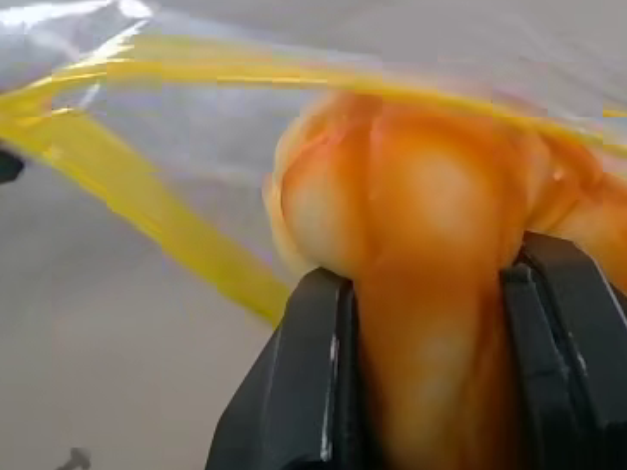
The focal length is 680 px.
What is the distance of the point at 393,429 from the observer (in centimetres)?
6.9

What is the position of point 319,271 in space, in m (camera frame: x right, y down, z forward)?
(0.001, 0.004, 0.081)

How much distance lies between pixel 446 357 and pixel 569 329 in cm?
1.2

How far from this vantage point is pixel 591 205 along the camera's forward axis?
94 millimetres

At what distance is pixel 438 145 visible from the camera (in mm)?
77

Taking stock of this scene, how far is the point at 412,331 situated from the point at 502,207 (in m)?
0.018

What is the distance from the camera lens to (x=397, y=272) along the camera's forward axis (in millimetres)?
73

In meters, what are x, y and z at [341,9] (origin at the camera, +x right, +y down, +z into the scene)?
(0.012, -0.095, 0.281)

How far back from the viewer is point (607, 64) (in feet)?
0.813

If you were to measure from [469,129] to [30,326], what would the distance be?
148mm

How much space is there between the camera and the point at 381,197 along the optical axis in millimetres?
76

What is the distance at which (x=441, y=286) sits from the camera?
2.79 inches

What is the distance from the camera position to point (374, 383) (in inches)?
2.78

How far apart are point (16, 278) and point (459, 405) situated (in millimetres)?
164

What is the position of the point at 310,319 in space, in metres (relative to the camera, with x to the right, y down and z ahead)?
(0.000, 0.009, 0.073)

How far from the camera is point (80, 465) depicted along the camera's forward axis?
0.163m
